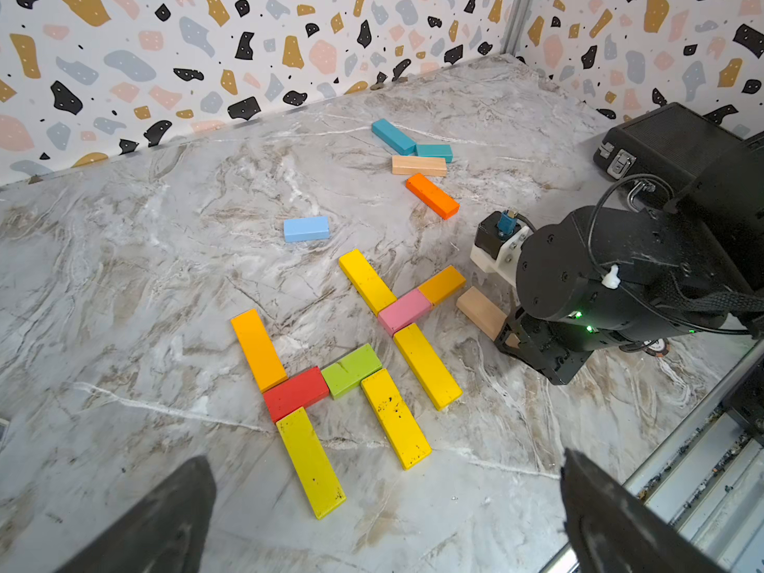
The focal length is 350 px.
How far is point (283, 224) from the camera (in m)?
0.494
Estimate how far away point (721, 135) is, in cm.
57.2
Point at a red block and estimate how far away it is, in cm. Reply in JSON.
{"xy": [296, 394], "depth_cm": 35.3}
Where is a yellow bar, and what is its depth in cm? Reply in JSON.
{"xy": [320, 483], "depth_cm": 31.3}
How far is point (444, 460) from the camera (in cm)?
34.2
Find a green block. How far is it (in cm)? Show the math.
Location: (345, 374)
Opposite edges: (327, 385), (376, 356)
Span in the image = √((376 − 327)² + (385 − 356)²) = 57 px
Real span ≈ 5.8 cm
Distance from the camera = focal length × real span / span in the image = 350 × 5.8 / 57 = 35.6 cm
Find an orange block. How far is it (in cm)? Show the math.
Location: (428, 191)
Opposite edges: (410, 177), (454, 214)
Span in the image = √((454 − 410)² + (214 − 177)²) = 57 px
Real span ≈ 9.0 cm
Distance from the camera = focal length × real span / span in the image = 350 × 9.0 / 57 = 55.3 cm
